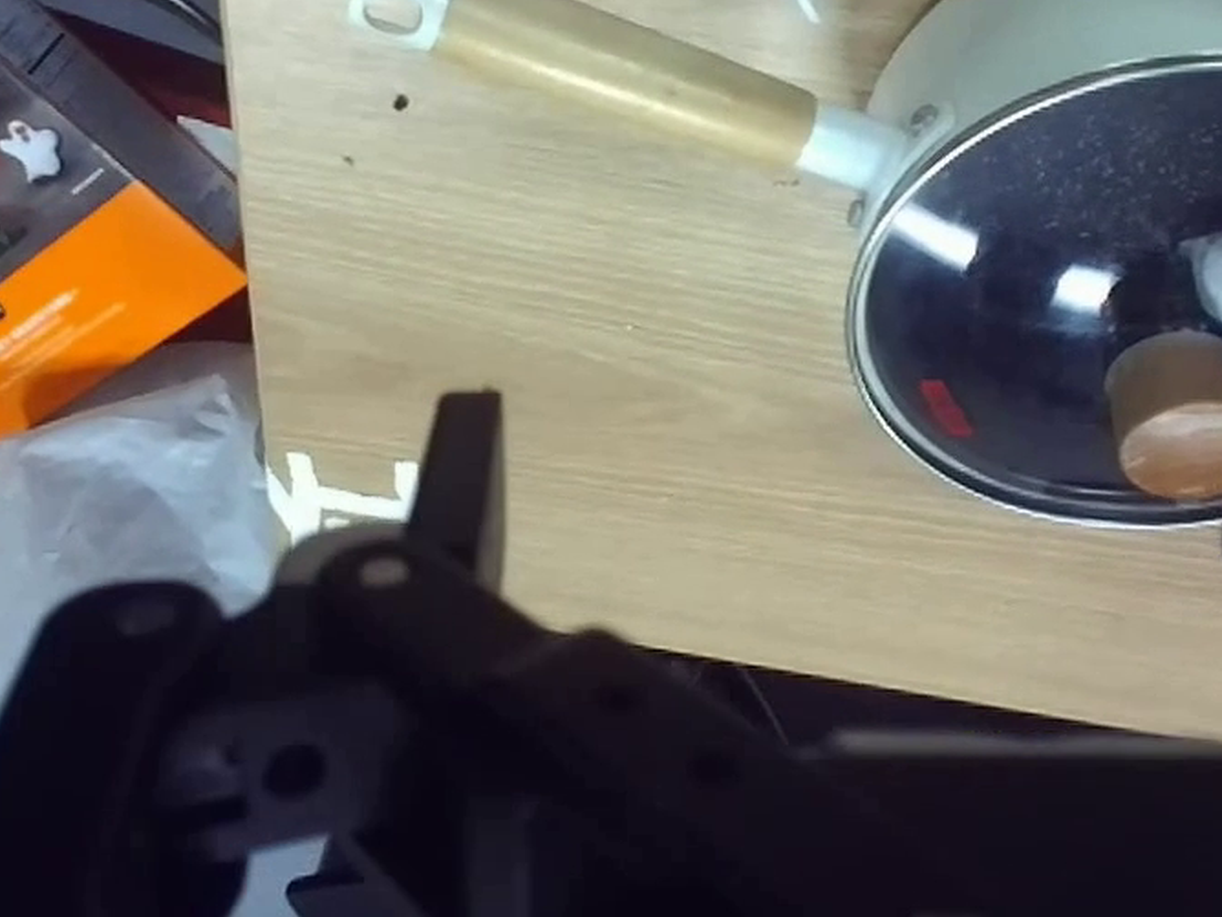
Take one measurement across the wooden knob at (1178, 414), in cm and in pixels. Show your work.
True span ~ 4.4 cm
Edge pixels: (1178, 332), (1178, 500)
Span in pixels = 500 - 332 = 168 px
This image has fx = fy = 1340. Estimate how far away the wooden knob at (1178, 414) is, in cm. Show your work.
Distance from the camera = focal length * true span / span in pixels = 1340 * 4.4 / 168 = 35.1 cm
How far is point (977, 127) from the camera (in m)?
0.33
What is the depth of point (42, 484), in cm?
75.8
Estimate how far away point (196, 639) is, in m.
0.10
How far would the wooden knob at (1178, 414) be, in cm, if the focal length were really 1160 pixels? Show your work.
Distance from the camera = focal length * true span / span in pixels = 1160 * 4.4 / 168 = 30.4 cm
